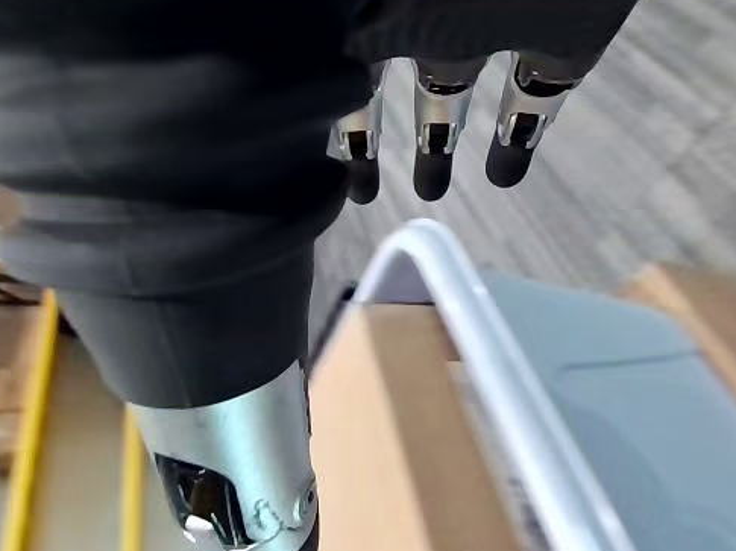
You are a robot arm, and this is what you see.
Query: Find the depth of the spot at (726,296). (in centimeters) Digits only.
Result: 58.7
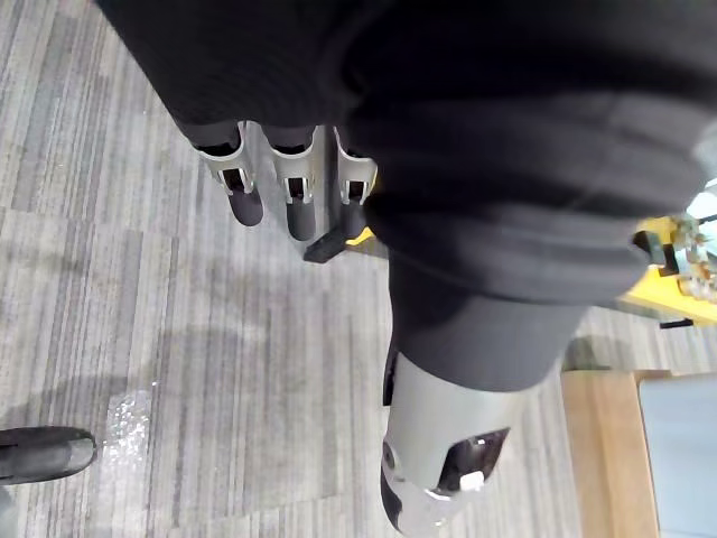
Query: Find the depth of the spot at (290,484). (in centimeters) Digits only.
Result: 61.2
